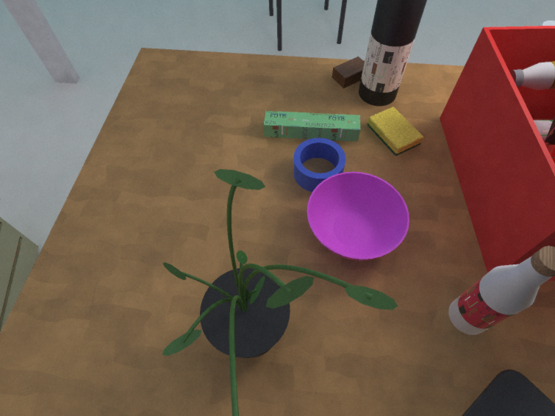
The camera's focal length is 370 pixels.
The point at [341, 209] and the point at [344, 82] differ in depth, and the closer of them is the point at [341, 209].
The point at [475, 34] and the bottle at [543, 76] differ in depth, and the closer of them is the bottle at [543, 76].
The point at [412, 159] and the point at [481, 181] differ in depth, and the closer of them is the point at [481, 181].
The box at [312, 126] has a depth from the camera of 785 mm.
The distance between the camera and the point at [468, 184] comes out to 711 mm.
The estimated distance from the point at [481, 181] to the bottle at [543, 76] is 201 mm.
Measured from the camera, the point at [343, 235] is 688 mm away.
